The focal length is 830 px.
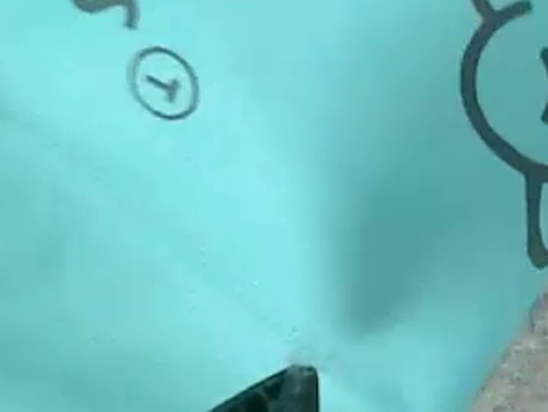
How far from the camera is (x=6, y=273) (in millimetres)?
164

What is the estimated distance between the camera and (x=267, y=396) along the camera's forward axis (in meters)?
0.12

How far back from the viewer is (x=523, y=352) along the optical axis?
0.17 meters

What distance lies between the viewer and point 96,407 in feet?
0.58

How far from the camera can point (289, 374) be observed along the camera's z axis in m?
0.13
